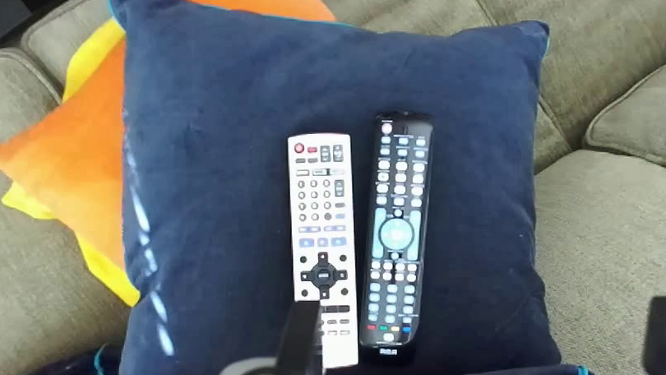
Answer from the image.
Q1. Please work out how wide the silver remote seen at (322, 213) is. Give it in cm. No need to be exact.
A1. 5 centimetres

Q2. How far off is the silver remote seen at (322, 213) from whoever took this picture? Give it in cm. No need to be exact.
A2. 48 centimetres

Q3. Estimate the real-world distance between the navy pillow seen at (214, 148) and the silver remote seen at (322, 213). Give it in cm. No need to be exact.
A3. 11 centimetres

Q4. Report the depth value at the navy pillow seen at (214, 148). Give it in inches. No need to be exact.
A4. 20 inches

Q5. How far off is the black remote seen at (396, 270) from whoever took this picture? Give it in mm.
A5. 481 millimetres

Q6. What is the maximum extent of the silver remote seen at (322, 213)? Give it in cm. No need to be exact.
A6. 19 centimetres

